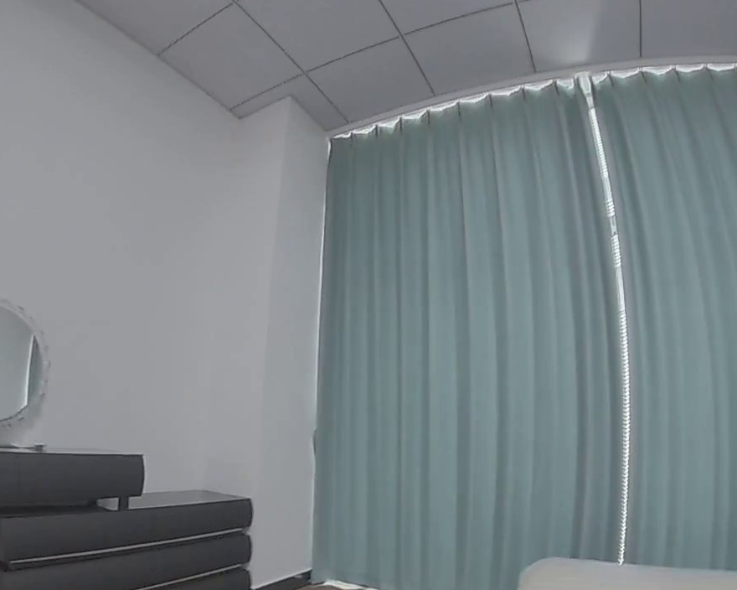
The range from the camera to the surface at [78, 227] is 180 cm.
